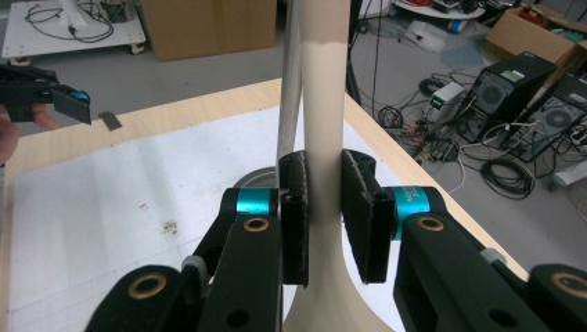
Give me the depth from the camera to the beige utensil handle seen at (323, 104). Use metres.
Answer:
Somewhere near 0.093 m.
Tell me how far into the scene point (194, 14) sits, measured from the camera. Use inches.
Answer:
The depth is 63.3 in.
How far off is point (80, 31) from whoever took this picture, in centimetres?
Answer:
166.6 cm from the camera.
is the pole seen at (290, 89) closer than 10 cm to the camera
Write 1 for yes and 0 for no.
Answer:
0
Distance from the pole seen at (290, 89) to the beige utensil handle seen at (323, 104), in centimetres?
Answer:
My estimate is 17.8 cm.
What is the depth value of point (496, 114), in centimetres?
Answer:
Estimated at 140.7 cm.
